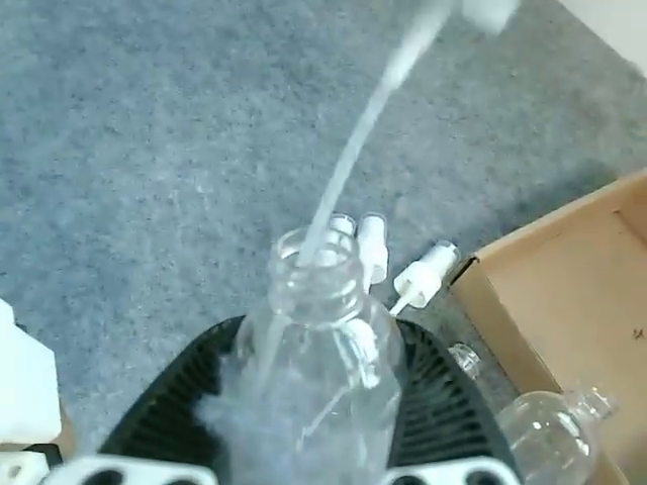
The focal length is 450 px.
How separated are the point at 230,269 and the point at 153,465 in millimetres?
190

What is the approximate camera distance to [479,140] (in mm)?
334

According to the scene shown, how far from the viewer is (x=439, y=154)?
0.32 m

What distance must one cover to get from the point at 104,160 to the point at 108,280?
0.08 metres

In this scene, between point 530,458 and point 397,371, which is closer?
point 397,371

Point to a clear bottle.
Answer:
[308,304]

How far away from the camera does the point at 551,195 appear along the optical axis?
0.32 m

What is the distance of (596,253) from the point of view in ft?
0.98

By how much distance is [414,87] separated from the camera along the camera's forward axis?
0.35 m

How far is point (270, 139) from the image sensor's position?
308 mm

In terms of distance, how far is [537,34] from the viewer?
405 mm

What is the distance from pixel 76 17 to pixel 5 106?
9.4 centimetres

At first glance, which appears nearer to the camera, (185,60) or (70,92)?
(70,92)

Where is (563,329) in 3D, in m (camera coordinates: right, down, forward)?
(0.135, 0.051, 0.270)

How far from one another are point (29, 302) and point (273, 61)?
228 millimetres

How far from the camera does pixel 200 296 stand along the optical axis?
25.0cm

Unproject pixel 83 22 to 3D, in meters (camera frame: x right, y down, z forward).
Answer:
(-0.185, -0.162, 0.334)

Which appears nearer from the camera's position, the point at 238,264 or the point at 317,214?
the point at 238,264
